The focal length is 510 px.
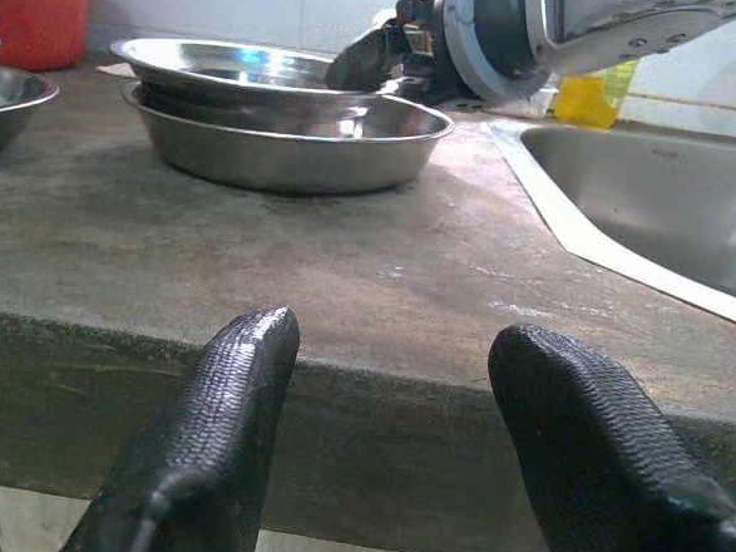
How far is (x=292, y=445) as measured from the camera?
147mm

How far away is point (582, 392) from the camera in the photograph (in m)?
0.073

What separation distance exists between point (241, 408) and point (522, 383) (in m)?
0.052

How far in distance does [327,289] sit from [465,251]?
72 mm

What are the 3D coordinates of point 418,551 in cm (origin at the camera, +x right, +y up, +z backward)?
(1.6, -9.0, -16.4)

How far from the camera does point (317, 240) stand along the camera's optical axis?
0.205m

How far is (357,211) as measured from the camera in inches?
9.49

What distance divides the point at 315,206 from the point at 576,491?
189mm

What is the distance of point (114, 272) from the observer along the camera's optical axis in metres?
0.163

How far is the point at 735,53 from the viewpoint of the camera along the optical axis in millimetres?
585

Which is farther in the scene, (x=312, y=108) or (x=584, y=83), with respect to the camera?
(x=584, y=83)

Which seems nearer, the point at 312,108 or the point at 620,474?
the point at 620,474

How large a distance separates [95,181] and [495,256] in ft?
0.609

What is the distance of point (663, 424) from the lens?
0.217ft

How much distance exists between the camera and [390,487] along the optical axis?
15.1 centimetres

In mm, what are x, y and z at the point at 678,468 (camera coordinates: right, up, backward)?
(36, -22, -59)

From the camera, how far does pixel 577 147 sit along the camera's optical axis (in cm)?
56.5

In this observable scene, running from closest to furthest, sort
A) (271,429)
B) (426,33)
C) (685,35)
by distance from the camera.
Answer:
(271,429) → (685,35) → (426,33)

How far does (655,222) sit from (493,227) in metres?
0.462

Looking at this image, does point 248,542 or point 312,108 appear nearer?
point 248,542

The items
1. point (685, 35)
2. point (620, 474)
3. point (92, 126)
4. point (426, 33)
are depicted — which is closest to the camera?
point (620, 474)

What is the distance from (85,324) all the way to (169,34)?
1.973 ft

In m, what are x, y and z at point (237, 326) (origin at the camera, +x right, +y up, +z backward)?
(-0.023, -0.009, -0.090)
